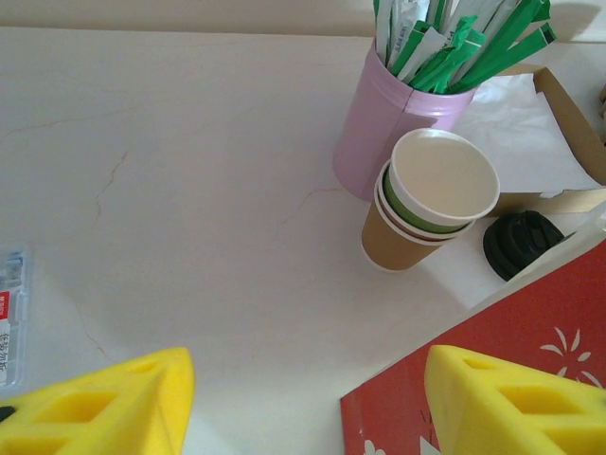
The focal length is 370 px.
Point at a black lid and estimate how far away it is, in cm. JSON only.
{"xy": [518, 237], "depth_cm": 39.5}
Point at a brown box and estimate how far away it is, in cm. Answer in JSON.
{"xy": [585, 144], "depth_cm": 47.5}
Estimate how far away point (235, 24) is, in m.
0.55
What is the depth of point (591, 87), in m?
0.61
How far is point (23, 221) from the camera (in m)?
0.35
